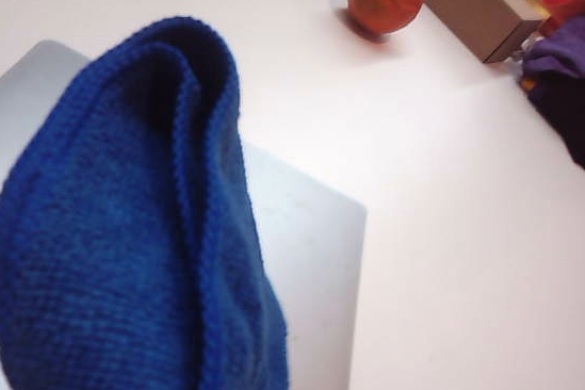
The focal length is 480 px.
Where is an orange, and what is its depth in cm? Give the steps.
Location: (385, 4)
Edge pixels: (348, 5), (421, 5)
Apparent size = 421 - 348 = 73 px
True size ≈ 7.5 cm
Depth = focal length × true size / apparent size = 480 × 7.5 / 73 = 49.3 cm
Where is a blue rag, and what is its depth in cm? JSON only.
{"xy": [139, 323], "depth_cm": 8.1}
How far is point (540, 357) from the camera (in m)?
0.355
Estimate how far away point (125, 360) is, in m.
0.077
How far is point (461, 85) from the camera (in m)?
0.571
